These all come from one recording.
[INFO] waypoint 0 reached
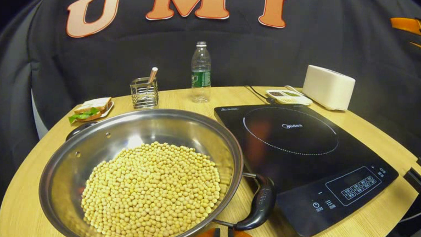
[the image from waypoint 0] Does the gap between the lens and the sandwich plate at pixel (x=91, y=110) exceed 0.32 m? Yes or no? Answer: Yes
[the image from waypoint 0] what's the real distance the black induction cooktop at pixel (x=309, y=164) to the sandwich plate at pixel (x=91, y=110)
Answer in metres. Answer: 0.584 m
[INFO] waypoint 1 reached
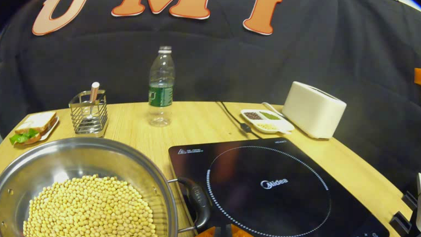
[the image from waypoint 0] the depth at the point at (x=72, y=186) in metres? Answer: 0.177 m
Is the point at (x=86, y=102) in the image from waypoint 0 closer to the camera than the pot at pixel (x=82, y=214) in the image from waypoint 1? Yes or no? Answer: No
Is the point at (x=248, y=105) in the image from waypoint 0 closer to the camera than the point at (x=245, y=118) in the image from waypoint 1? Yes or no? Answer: Yes
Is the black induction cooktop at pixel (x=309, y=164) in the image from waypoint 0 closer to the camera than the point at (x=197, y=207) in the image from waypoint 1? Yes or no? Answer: No
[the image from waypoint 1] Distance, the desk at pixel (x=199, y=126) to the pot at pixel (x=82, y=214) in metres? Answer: 0.384 m
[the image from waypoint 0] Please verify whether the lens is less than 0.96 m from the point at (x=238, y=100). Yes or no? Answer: Yes
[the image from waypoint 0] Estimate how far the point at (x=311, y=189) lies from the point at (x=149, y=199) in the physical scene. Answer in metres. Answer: 0.200 m
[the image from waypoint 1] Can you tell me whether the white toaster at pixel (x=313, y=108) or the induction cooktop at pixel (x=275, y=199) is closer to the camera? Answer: The induction cooktop
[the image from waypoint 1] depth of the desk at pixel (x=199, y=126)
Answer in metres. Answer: 0.490 m
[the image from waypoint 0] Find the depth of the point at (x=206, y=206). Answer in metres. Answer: 0.170 m
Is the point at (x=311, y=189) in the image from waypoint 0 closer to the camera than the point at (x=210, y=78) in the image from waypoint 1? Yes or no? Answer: Yes
